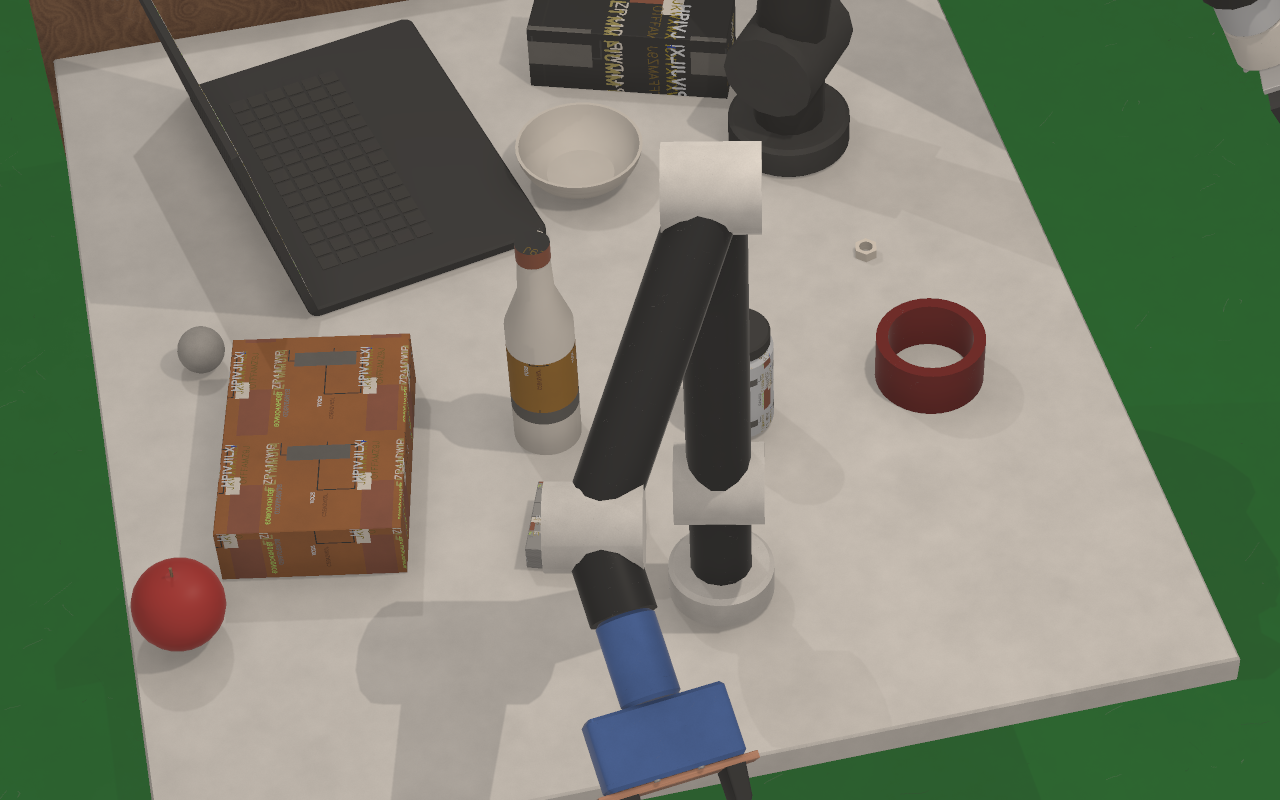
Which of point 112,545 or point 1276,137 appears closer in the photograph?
point 112,545

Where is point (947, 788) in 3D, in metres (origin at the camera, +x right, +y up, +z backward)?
(0.343, -0.433, -3.344)

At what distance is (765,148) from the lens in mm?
2861

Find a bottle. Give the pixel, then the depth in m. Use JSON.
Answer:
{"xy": [541, 353], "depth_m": 2.552}

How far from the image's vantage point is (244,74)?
299.6cm

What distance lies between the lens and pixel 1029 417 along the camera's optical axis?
2.656 metres

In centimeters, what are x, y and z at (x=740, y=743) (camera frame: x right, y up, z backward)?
(7.2, -24.7, -215.9)

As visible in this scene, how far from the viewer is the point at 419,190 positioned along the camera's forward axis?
287.0 centimetres

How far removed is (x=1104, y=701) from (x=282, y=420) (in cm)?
74.3

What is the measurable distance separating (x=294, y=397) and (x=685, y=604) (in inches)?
15.77

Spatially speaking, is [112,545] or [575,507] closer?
[575,507]

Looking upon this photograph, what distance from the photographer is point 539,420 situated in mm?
2614

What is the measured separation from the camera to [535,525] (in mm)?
2556

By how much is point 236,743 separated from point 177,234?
0.614 metres

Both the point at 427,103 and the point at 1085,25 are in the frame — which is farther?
the point at 1085,25

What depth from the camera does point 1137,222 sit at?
12.975 ft

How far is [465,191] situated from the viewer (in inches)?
112.87

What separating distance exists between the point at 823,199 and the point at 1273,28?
1.696 feet
